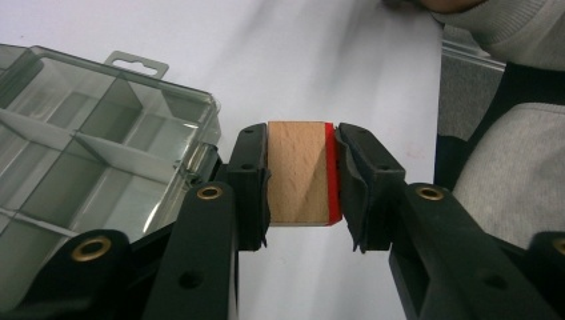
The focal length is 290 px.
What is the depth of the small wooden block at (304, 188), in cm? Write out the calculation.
True size ≈ 3.4 cm
Edges: (304, 122), (304, 224)
Size in the image = 224 - 122 = 102 px
Distance = focal length · true size / size in the image = 290 · 3.4 / 102 = 9.7 cm
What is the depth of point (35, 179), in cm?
18.9
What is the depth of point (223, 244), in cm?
5.8
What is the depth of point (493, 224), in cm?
20.1
